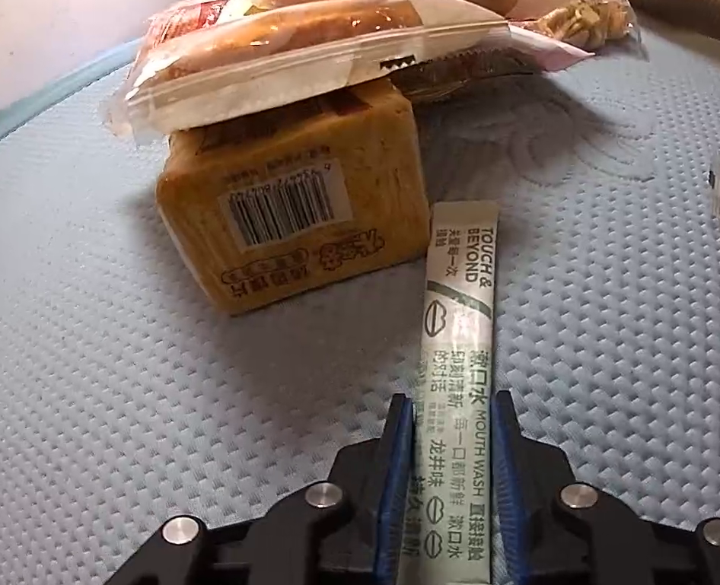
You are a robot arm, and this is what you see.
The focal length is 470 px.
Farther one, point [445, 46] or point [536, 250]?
point [536, 250]
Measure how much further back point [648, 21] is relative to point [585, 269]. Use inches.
My estimate is 3.7 inches.
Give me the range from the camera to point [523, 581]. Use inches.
Close to 2.3 inches.
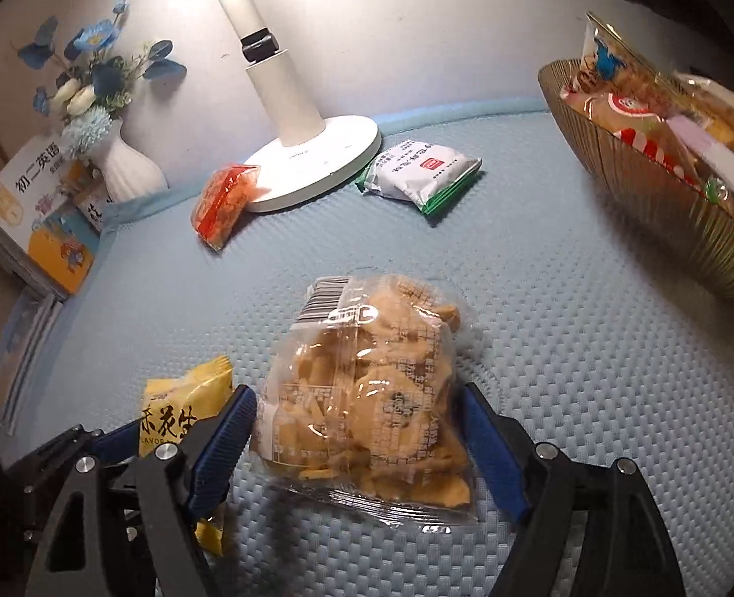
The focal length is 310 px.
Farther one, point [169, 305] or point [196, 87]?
point [196, 87]
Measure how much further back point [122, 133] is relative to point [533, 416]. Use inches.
My estimate is 8.9 inches.
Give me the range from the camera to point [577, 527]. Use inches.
Close to 2.7 inches.
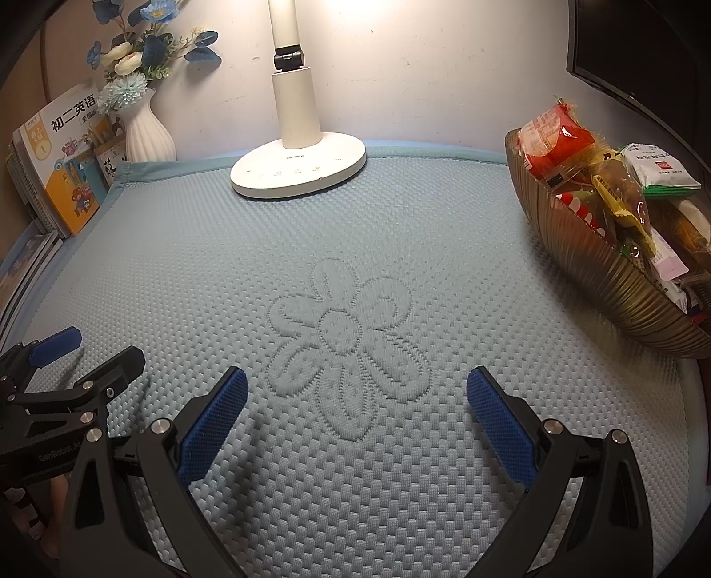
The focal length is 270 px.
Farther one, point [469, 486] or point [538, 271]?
point [538, 271]
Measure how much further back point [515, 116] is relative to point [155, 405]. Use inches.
My estimate is 6.0 inches.
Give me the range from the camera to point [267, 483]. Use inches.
Close to 3.9 inches.
